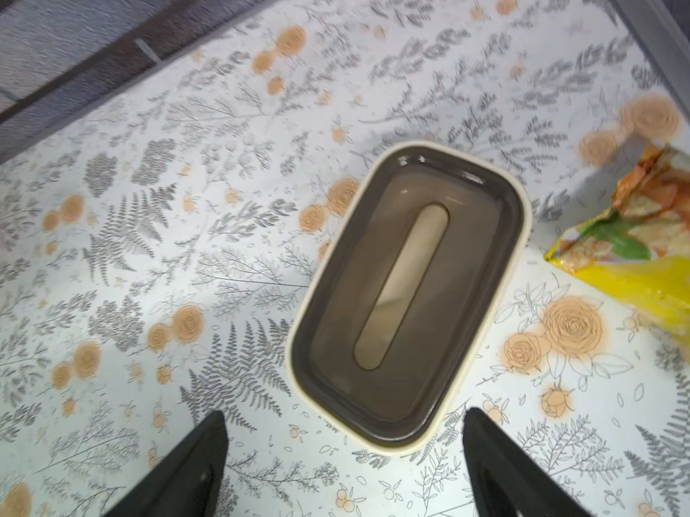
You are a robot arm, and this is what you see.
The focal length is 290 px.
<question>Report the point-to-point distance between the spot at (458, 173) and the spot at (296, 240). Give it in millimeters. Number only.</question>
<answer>168</answer>
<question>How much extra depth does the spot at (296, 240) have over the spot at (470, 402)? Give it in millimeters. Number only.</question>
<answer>65</answer>
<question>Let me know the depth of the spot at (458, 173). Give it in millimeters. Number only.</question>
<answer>206</answer>
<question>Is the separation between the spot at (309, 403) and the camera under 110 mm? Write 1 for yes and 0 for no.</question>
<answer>0</answer>
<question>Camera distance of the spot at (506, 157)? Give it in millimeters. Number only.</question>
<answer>267</answer>
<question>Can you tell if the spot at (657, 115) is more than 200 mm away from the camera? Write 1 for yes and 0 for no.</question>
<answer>1</answer>
